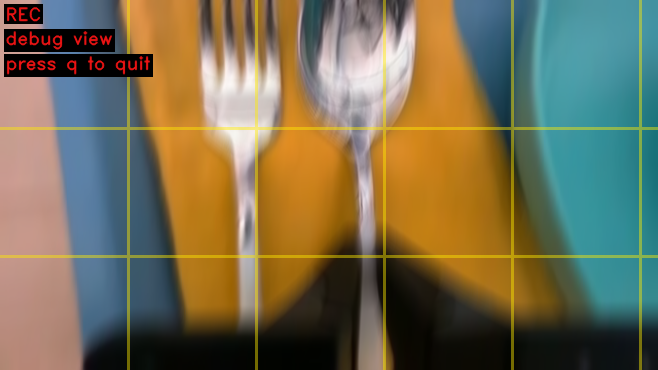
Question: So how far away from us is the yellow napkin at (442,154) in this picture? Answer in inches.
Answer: I'd say 4.7 inches.

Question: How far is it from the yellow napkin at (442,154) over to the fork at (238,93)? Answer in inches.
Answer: Approximately 2.9 inches.

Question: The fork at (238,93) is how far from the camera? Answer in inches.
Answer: Maybe 4.4 inches.

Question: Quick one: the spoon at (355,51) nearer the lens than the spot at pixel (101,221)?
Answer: no

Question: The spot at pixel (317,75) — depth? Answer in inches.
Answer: Estimated at 4.5 inches.

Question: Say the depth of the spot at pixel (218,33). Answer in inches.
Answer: About 4.4 inches from the camera.

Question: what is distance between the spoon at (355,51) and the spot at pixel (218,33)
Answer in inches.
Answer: Around 1.8 inches, point to point.

